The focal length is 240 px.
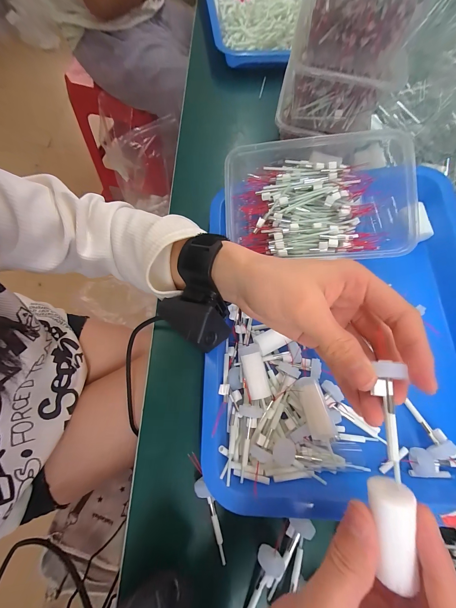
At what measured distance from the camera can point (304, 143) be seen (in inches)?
9.13

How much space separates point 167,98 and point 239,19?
325 millimetres

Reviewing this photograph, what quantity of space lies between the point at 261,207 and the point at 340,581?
26.7cm

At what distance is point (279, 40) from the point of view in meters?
0.446

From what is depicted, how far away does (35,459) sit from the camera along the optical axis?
276 millimetres

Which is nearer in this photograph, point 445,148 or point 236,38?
point 445,148

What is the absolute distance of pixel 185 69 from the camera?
27.57 inches

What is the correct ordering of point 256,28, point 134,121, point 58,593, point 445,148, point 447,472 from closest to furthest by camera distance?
1. point 447,472
2. point 445,148
3. point 256,28
4. point 58,593
5. point 134,121

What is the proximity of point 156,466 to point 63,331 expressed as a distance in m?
0.292

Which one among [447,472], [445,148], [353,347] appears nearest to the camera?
[353,347]

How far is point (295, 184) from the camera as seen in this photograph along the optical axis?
24.4 cm

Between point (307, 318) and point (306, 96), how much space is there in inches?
12.20

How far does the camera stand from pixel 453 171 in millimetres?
311

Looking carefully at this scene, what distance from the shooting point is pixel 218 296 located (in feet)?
0.662

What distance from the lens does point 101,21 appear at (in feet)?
1.806

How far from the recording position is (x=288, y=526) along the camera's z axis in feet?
0.670

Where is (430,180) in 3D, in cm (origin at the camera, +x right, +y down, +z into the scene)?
(22.1, -13.5, 26.5)

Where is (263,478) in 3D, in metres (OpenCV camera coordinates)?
(0.030, 0.145, 0.202)

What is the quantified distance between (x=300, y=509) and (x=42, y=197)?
1.111 feet

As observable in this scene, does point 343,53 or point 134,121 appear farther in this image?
point 134,121

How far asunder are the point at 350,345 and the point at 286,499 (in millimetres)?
140

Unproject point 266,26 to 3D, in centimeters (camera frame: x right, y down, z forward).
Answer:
(6.7, -48.7, 42.5)

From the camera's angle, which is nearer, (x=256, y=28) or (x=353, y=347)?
(x=353, y=347)
